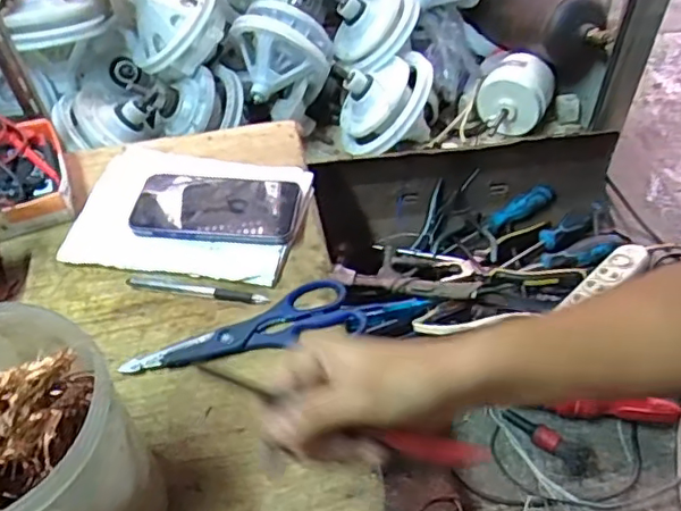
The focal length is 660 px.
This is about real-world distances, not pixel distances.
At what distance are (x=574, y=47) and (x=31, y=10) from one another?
717mm

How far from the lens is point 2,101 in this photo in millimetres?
914

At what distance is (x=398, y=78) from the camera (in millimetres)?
912

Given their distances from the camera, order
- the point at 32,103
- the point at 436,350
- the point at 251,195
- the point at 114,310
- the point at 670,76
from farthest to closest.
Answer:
the point at 670,76
the point at 32,103
the point at 251,195
the point at 114,310
the point at 436,350

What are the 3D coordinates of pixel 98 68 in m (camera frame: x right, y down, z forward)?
(-0.333, -0.258, 0.935)

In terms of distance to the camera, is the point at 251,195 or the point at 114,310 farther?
the point at 251,195

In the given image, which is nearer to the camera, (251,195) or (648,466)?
(251,195)

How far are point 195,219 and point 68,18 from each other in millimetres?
432

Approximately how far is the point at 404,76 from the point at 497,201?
0.23m

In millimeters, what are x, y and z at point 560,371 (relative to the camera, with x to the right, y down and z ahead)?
(129, 68, 379)

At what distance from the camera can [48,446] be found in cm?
38.3

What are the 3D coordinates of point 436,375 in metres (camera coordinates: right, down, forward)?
(0.051, 0.064, 0.348)

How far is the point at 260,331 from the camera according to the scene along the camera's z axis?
58.6 centimetres

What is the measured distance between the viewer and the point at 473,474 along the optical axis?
0.83 metres

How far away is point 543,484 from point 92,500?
59.6 centimetres

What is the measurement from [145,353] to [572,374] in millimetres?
371

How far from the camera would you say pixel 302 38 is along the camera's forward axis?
89.0 centimetres

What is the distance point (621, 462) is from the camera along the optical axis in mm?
825

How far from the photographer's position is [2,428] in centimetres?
38.7

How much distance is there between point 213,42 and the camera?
889mm

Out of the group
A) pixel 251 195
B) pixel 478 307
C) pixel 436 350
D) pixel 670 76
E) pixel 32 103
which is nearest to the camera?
pixel 436 350

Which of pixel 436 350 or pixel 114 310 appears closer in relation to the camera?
pixel 436 350

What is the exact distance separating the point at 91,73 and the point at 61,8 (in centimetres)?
8.7
